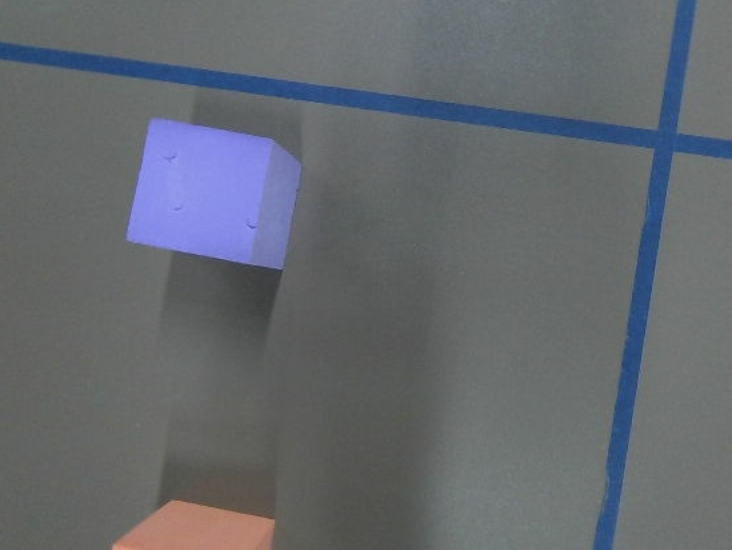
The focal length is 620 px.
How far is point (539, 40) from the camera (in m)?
0.341
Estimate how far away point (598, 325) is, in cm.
33.4
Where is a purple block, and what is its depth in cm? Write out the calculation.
Position in the image: (218, 190)
Opposite edges: (138, 178), (293, 208)
Size in pixels = √((293 - 138)² + (208 - 178)²) = 158 px
Real size ≈ 7.9 cm
Distance = focal length × real size / size in pixels = 620 × 7.9 / 158 = 31.0 cm
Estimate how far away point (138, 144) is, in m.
0.354
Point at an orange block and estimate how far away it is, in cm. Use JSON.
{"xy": [191, 547], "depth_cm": 29.4}
